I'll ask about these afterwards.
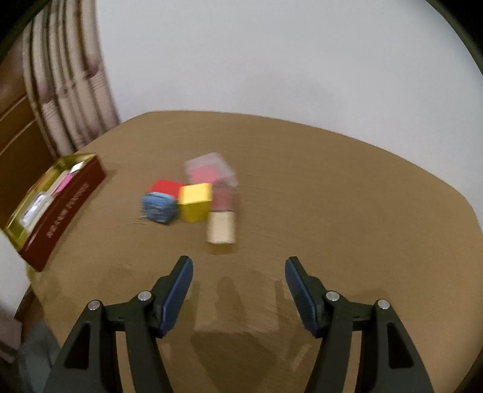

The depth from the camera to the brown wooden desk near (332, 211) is 190 millimetres.
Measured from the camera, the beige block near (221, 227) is 175 millimetres away.
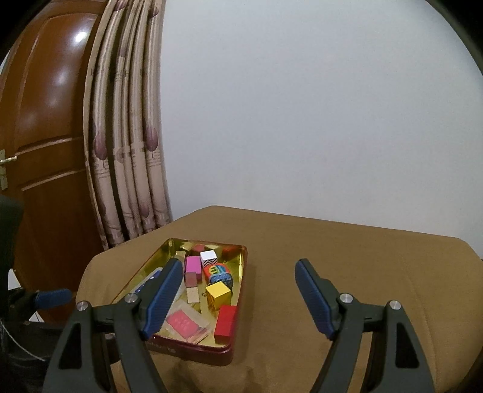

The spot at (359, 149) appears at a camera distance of 508 millimetres.
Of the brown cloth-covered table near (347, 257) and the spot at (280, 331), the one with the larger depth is the brown cloth-covered table near (347, 257).
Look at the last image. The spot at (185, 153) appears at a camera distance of 857 millimetres.
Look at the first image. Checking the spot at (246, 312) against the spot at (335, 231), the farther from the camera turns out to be the spot at (335, 231).
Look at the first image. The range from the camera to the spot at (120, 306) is 67 millimetres.
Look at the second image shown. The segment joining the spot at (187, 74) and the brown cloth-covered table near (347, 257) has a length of 988 millimetres.
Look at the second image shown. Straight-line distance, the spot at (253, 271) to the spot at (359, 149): 521 millimetres.
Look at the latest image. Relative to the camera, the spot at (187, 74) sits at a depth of 724 millimetres.
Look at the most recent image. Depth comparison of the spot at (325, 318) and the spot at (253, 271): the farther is the spot at (253, 271).
